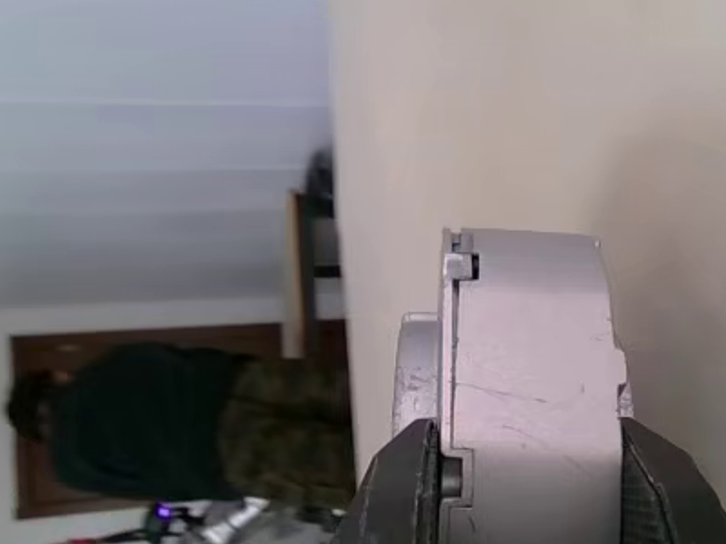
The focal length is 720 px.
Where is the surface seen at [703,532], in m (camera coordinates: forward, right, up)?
(0.067, 0.034, -0.026)

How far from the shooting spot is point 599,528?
3.15 inches

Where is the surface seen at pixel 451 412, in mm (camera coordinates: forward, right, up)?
(87, 11, -17)

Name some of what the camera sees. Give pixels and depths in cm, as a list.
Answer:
- puck (529,374): 8.8 cm

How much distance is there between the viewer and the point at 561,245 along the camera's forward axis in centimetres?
10.4

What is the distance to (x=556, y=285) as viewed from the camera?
97 mm

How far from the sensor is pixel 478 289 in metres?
0.098

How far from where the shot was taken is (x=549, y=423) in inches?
3.28

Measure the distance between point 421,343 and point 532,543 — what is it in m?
0.037

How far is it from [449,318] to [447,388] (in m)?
0.011

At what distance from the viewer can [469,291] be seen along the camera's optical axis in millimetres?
98

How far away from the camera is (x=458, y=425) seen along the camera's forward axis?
0.279 feet

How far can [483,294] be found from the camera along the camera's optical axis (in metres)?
0.097
